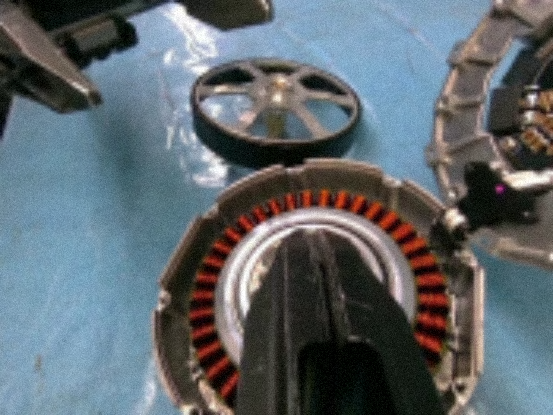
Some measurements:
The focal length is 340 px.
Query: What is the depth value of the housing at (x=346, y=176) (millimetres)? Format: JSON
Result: {"result_mm": 128}
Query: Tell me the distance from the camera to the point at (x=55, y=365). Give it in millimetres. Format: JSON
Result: {"result_mm": 137}
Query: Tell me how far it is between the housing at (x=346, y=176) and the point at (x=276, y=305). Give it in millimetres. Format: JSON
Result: {"result_mm": 74}
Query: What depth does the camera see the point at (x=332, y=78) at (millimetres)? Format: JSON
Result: {"result_mm": 187}
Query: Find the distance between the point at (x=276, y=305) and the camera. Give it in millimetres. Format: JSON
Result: {"result_mm": 66}
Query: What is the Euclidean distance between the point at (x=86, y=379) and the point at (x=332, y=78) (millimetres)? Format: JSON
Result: {"result_mm": 182}
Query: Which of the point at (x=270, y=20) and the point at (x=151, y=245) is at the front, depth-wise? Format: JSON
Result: {"result": "point at (x=270, y=20)"}
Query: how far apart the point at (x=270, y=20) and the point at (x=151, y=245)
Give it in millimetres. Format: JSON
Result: {"result_mm": 111}
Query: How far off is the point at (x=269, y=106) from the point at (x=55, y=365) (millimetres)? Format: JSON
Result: {"result_mm": 143}
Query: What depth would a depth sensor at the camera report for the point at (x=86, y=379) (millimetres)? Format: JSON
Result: {"result_mm": 132}
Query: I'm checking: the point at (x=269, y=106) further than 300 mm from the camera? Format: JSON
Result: {"result": false}
